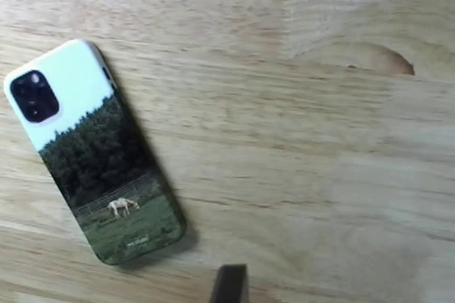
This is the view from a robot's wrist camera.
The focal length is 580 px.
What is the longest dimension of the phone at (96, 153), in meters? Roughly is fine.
Probably 0.15 m.

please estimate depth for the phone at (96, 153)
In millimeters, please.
Somewhere near 395 mm.

